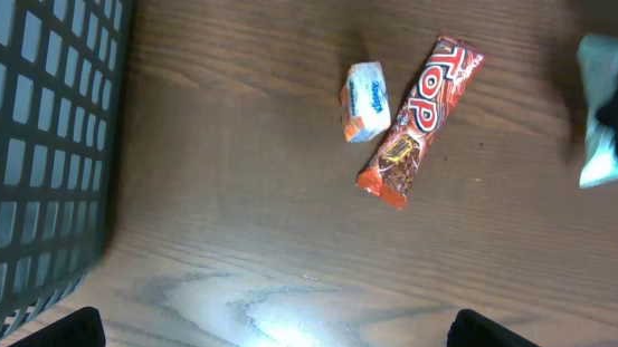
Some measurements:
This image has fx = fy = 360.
[request] Up or down in my own frame, to aim at the teal packet?
[reply] Move the hand up.
[request] From the wrist camera, does the teal packet show up left or right of the gripper?
[reply] That's right.
[request] To center the gripper on the red candy bar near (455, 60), go left or right?
[reply] Easy: right.
